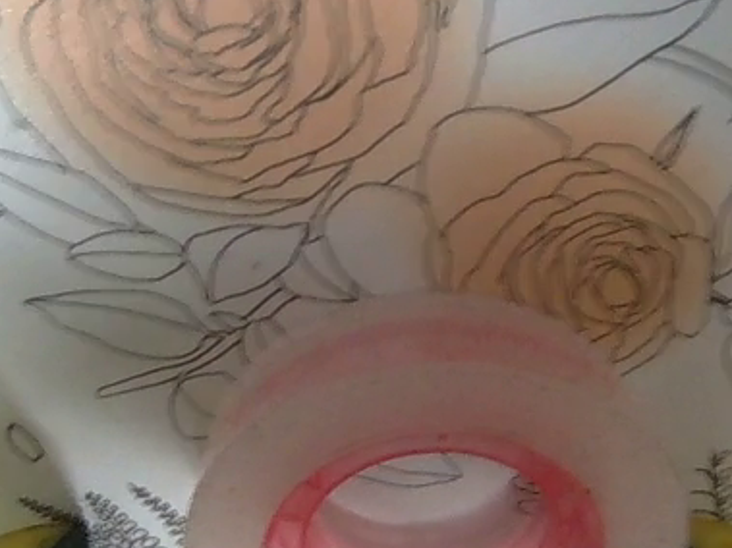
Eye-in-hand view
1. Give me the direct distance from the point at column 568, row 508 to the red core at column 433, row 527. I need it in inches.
0.7 inches
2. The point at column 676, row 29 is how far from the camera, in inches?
2.5 inches
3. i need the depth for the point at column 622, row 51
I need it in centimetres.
6.4 centimetres
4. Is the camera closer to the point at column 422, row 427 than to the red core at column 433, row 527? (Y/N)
Y
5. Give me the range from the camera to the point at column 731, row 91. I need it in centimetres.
6.6 centimetres
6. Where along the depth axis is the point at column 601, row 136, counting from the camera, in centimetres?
6.8 centimetres
